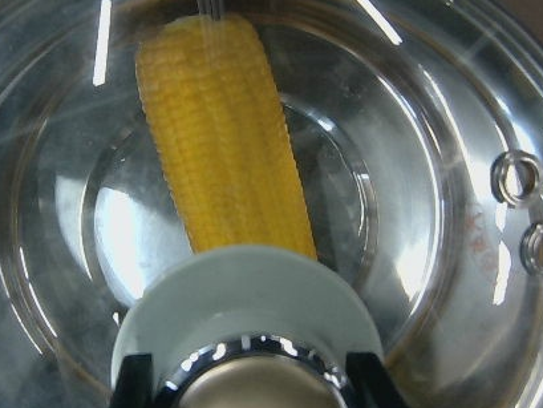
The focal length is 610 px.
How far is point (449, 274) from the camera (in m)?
0.259
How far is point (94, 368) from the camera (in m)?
0.279
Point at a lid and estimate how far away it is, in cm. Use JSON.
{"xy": [11, 225], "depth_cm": 24.0}
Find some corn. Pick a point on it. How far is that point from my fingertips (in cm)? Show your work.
Where the fingertips would meet: at (248, 386), depth: about 16.0 cm
Corn: at (213, 106), depth: about 22.1 cm
Ahead = object depth - fingertip depth = 22.1 - 16.0 = 6.1 cm
Right of the fingertips: about -0.9 cm
Down from the fingertips: about -7.7 cm
Distance = sqrt(ahead^2 + right^2 + down^2) = sqrt(6.1^2 + (-0.9)^2 + (-7.7)^2) = 9.9 cm
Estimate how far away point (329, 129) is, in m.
0.285
